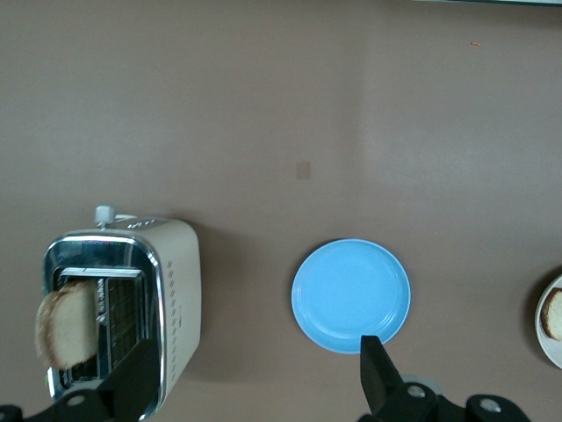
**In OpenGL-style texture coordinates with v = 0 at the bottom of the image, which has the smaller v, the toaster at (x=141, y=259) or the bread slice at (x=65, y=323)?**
the bread slice

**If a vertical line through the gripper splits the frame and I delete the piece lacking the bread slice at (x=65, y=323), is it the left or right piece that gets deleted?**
right

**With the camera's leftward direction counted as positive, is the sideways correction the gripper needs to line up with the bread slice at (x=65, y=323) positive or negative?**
positive

